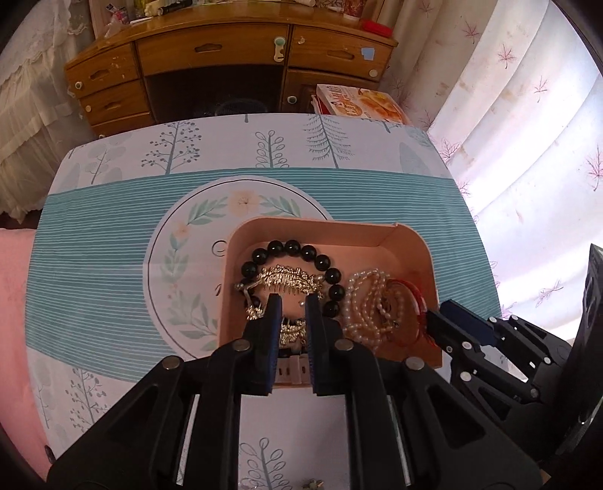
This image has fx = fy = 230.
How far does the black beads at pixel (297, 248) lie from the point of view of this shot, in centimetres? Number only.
20.9

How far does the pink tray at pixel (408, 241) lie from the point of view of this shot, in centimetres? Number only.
20.0

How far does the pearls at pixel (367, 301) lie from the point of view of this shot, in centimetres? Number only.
20.2

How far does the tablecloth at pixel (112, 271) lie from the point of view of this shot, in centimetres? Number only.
18.3

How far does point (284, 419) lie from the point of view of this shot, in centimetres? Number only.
15.4

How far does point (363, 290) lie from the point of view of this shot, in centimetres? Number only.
20.6

